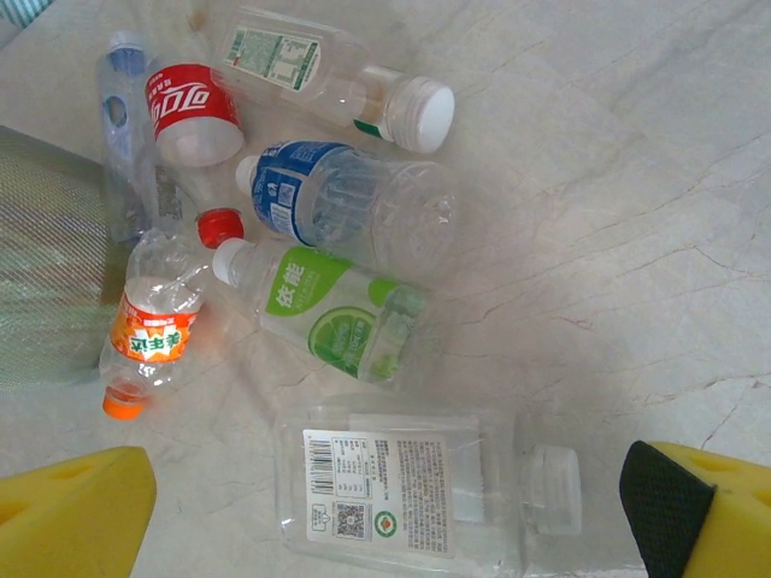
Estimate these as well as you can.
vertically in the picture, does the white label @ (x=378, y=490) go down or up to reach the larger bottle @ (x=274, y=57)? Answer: up
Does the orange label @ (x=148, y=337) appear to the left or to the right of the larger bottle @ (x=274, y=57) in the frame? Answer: left
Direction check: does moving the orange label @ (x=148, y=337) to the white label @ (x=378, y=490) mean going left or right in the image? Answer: right
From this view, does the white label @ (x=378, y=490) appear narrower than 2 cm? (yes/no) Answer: no
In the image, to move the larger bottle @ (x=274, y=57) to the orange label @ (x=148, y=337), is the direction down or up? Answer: down
